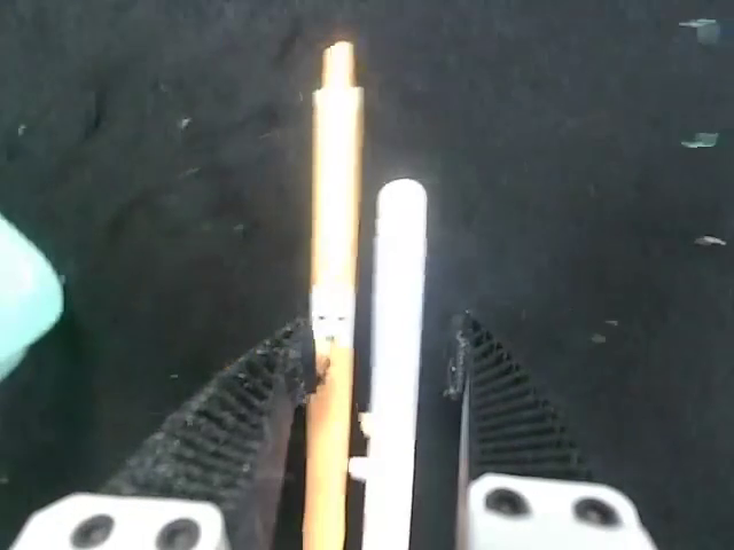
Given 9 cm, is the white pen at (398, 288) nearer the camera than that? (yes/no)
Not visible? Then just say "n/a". no
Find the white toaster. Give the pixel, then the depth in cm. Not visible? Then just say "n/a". n/a
